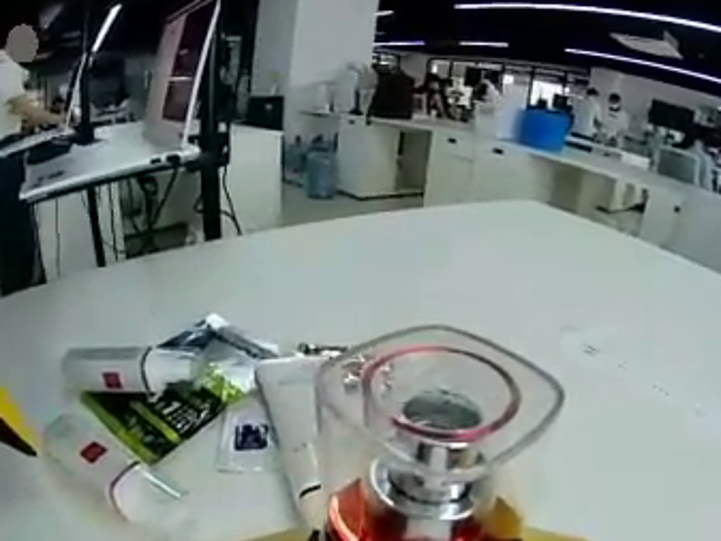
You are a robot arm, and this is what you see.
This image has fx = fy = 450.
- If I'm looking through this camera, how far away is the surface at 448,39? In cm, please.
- 531.0 cm
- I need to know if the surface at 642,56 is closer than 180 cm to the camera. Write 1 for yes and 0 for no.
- 0
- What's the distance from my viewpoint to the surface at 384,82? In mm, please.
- 3438 mm
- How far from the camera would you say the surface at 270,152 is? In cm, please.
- 207.9 cm
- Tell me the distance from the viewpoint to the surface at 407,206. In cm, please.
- 364.2 cm
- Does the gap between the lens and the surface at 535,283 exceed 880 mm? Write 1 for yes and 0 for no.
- 0
